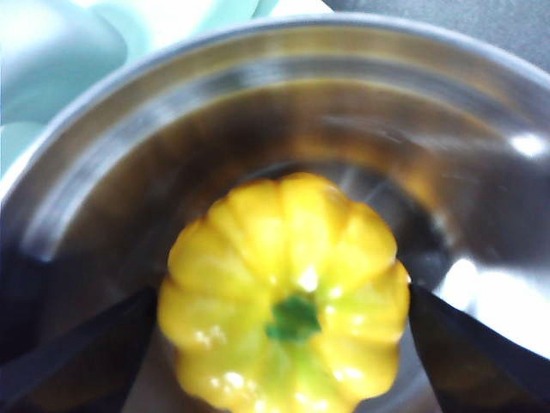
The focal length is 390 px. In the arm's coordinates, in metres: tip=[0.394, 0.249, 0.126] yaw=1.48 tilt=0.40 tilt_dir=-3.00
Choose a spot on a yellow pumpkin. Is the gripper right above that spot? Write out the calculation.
Yellow pumpkin: pixel (284, 258)
Where the gripper would land: (285, 298)
Error right in the image ≈ 0.002 m
Error up in the image ≈ 0.015 m
Image right, in the arm's axes = (cos(yaw), sin(yaw)) = (cos(1.48), sin(1.48)) = (0.091, 0.996)
Image up, in the arm's axes = (-sin(yaw), cos(yaw)) = (-0.996, 0.091)
Move = error right × image right + error up × image up = 0.002 × (0.091, 0.996) + 0.015 × (-0.996, 0.091) = (-0.015, 0.003) m
Target = tip + move = (0.394, 0.249) + (-0.015, 0.003) = (0.379, 0.252) m
Distance to move = √((-0.015)² + 0.003²) = 0.015 m
Lined up (within 0.02 m)? 0.015 < 0.02, so yes
